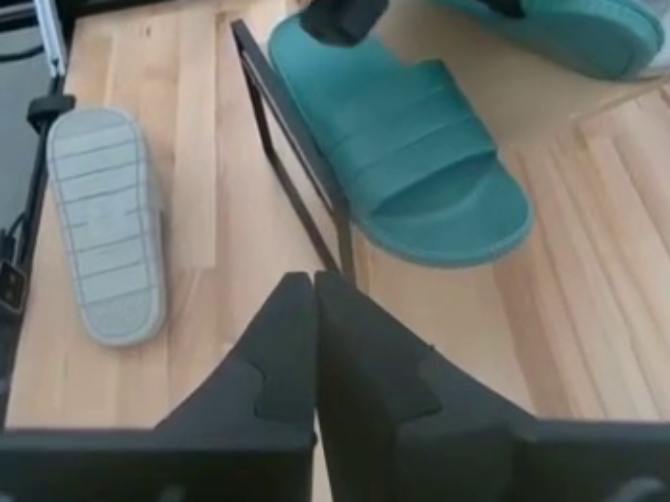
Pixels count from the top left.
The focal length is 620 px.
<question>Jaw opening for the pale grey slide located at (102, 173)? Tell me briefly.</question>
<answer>Best guess: 92 mm.</answer>
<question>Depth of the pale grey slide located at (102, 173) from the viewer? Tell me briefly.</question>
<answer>About 608 mm from the camera.</answer>
